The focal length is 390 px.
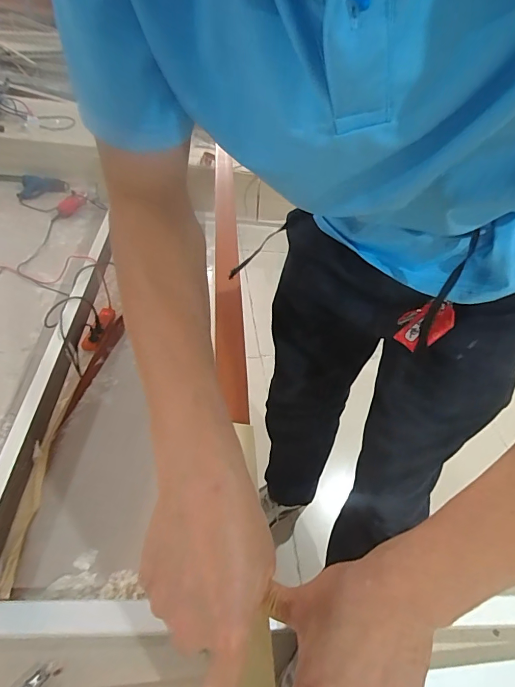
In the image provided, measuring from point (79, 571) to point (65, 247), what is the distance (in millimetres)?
1474

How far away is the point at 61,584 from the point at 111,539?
5.50 inches

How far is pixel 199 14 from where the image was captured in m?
0.22

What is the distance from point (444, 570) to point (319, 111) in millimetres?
275

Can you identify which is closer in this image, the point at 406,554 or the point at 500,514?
the point at 500,514

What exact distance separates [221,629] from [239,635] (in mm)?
12

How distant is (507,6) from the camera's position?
16.7cm

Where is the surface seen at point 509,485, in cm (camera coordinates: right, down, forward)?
(14.2, 8.0, 22.2)

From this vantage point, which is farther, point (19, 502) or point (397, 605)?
point (19, 502)

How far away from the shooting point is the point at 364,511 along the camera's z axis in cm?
67.4

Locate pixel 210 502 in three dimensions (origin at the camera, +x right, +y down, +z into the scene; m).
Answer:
(-0.028, 0.097, 0.241)

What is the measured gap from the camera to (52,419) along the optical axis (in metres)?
1.19

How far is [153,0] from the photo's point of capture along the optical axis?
0.22 metres

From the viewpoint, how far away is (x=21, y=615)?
864 millimetres

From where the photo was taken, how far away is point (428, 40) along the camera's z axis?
0.608 feet

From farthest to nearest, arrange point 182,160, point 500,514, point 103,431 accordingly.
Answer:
point 103,431, point 182,160, point 500,514

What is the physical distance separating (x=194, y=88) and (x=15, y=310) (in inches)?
63.31

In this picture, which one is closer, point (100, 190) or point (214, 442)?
point (214, 442)

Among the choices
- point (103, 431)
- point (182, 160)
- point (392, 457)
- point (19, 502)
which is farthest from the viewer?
point (103, 431)

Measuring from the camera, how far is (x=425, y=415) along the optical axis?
1.735ft

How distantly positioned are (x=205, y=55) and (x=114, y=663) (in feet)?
3.55

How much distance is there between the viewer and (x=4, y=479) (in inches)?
37.13

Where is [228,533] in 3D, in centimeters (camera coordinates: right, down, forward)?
(-1.7, 11.5, 23.8)
